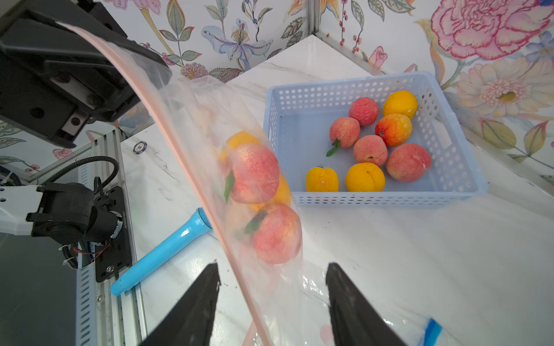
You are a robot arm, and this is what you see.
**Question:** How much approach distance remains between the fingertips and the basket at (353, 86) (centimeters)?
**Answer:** Approximately 38.6 cm.

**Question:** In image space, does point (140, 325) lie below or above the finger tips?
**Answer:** Below.

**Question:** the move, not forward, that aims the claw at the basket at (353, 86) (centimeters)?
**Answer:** Right 17.6 cm / up 4.4 cm.

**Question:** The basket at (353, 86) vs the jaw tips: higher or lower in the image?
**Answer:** Higher.

